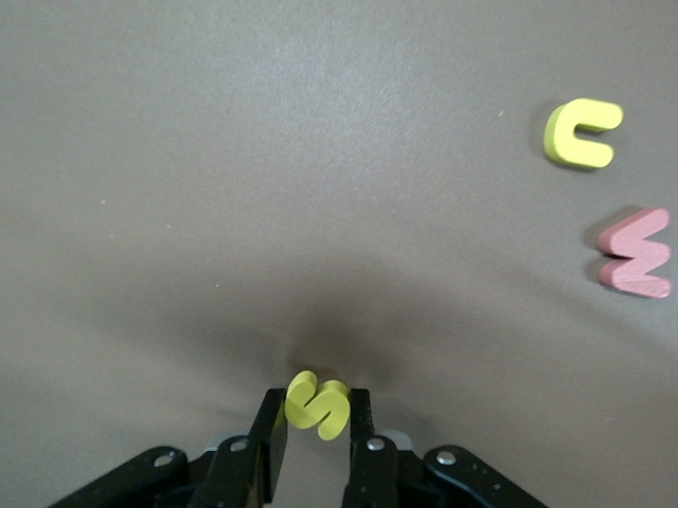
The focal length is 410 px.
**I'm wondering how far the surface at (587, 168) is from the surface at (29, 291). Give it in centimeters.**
22.3 centimeters.

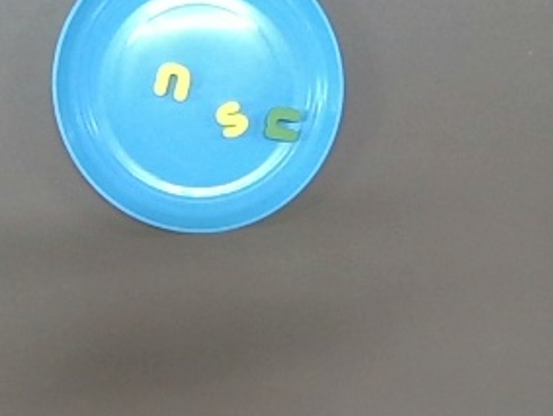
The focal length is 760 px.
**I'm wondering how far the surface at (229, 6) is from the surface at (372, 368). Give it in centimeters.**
29.7 centimeters.

